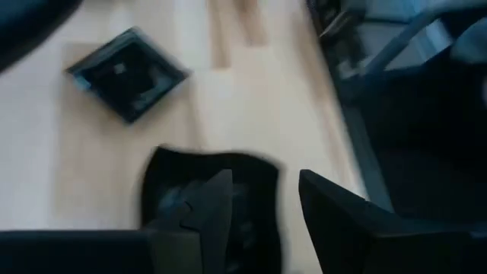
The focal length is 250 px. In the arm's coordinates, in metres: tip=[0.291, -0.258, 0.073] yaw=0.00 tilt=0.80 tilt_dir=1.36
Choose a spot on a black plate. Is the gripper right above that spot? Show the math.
Black plate: pixel (255, 181)
Spot straight below the gripper: (241, 205)
Offset right in the image ≈ 0.008 m
Offset up in the image ≈ 0.016 m
Image right, in the arm's axes = (cos(yaw), sin(yaw)) = (cos(0.00), sin(0.00)) = (1.000, 0.000)
Image up, in the arm's axes = (-sin(yaw), cos(yaw)) = (0.000, 1.000)
Move = offset right · image right + offset up · image up = 0.008 · (1.000, 0.000) + 0.016 · (0.000, 1.000) = (0.008, 0.016) m
Target = tip + move = (0.291, -0.258) + (0.008, 0.016) = (0.299, -0.242) m
Length of the move = √(0.008² + 0.016²) = 0.018 m
Lined up (within 0.02 m)? 0.018 < 0.02, so yes
